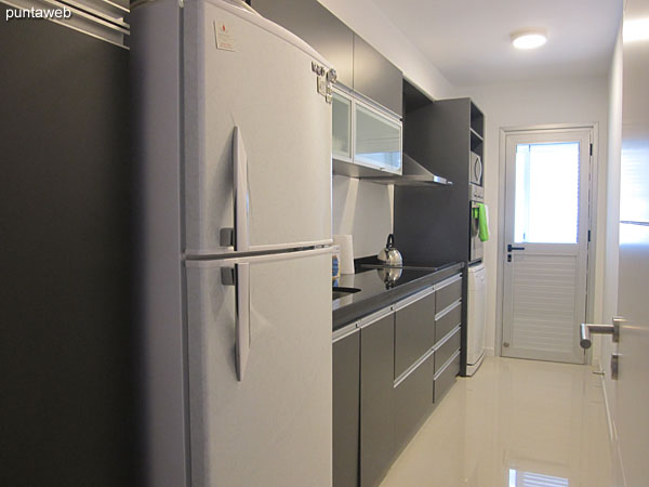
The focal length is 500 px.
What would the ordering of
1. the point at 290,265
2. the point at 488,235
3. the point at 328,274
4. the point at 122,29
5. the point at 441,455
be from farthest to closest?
1. the point at 488,235
2. the point at 441,455
3. the point at 328,274
4. the point at 290,265
5. the point at 122,29

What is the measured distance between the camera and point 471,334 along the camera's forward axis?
4.35 meters

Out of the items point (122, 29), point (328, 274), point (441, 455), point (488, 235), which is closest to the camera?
point (122, 29)

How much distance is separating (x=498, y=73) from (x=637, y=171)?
4492 millimetres

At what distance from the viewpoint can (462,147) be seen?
166 inches

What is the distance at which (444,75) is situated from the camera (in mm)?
4887

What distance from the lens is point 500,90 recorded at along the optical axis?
508cm

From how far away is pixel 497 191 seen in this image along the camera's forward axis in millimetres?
5074

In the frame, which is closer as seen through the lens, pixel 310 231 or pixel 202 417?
pixel 202 417

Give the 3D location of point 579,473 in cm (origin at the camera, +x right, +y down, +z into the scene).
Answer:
(139, 125, 272)

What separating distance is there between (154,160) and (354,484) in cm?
161

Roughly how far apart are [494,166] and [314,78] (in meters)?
4.03

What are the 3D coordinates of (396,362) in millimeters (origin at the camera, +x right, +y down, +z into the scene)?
(369, 607, 2555)

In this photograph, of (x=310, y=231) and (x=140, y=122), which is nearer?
(x=140, y=122)

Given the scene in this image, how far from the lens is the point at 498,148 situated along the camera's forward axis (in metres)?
5.07

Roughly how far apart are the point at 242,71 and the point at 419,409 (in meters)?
2.47

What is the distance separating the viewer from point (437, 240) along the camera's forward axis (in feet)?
14.0

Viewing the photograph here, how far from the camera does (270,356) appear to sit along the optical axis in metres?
1.31

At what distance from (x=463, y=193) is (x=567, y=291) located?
1658 mm

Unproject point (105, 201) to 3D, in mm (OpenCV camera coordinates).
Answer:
(-457, -87, 1039)

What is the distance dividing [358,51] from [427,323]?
1676 millimetres

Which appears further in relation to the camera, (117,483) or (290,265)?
(290,265)

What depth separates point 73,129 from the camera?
3.15ft
